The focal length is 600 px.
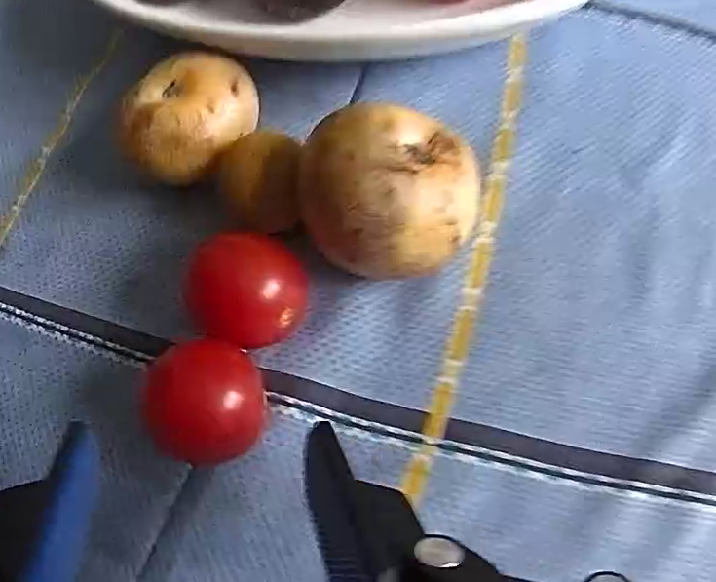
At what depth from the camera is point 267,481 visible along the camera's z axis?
0.14 m

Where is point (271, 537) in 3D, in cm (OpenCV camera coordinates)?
(-1.9, 6.0, 13.7)

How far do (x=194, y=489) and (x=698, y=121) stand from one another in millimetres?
194

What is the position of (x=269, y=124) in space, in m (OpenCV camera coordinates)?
(-0.027, -0.054, 0.188)

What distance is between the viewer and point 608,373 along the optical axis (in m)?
0.15

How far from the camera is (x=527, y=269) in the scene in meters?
0.16

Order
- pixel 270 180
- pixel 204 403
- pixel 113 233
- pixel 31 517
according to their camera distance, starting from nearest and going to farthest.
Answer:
pixel 31 517 → pixel 204 403 → pixel 270 180 → pixel 113 233

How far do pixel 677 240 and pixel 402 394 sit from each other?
0.307 feet

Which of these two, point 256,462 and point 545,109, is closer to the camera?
point 256,462

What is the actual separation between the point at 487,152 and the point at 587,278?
0.05 metres

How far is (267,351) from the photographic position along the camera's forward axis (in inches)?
6.11

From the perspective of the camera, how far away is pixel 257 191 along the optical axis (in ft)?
0.49

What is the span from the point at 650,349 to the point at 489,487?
0.06 metres

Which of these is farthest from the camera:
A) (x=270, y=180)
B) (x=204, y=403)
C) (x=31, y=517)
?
(x=270, y=180)

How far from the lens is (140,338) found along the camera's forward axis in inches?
6.34

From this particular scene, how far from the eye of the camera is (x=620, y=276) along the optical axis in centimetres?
15.7

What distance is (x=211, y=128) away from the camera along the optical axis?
159 mm

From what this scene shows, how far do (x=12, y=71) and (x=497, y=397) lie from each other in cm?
23.4

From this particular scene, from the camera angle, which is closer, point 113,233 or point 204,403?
point 204,403

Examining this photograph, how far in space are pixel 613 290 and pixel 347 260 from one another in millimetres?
75

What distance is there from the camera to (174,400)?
0.13 meters

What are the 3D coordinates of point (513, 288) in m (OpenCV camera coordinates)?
(0.042, -0.001, 0.159)
